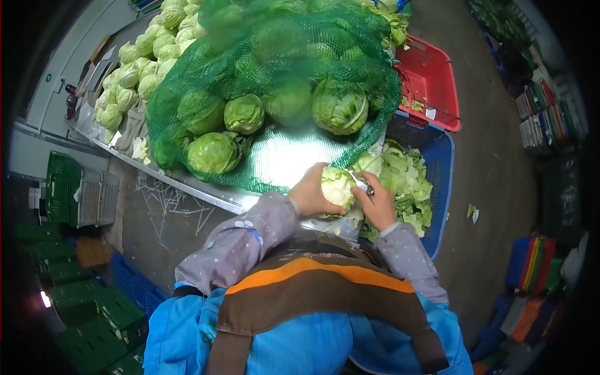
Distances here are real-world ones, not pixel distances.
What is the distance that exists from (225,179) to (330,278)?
0.320 m

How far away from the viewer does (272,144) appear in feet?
1.669

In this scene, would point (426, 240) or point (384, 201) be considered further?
point (426, 240)

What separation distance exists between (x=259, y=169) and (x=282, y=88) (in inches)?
8.47

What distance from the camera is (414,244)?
0.297 meters

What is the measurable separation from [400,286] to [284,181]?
0.348 metres

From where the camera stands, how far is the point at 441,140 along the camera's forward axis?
2.389 feet

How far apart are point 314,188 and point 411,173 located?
2.350ft

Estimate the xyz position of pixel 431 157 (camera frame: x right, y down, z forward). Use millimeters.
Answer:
(678, -137, 834)

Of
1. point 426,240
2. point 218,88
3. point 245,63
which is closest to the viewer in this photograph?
point 245,63

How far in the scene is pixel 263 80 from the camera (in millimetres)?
361

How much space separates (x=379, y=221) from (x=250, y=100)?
0.394m

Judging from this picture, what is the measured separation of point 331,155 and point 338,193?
0.469 feet

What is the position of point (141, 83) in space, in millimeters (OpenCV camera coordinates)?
(-605, -377, 458)

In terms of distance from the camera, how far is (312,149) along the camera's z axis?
502 mm

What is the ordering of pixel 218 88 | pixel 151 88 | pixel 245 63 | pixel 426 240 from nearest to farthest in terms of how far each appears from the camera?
1. pixel 245 63
2. pixel 218 88
3. pixel 151 88
4. pixel 426 240

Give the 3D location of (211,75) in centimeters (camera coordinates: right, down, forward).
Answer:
(-20.2, -24.2, 34.8)

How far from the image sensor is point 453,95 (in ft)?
2.420

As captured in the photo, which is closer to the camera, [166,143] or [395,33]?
[166,143]

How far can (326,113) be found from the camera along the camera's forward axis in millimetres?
399

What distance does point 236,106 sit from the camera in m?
0.411

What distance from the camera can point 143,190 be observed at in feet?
4.481
